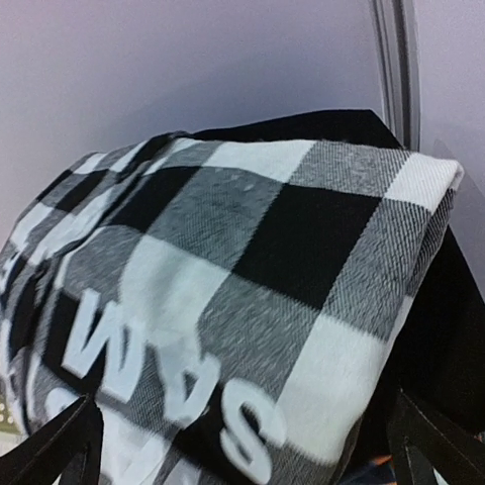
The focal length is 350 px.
To center the cloth at 222,288 on the gripper's axis, what sideways and vertical motion is required (m)?
Left 0.007 m, up 0.027 m
Ignoring left-right and up-down, how far ahead of the fingers along the approach axis is the cloth at 222,288 (m)?
0.031 m
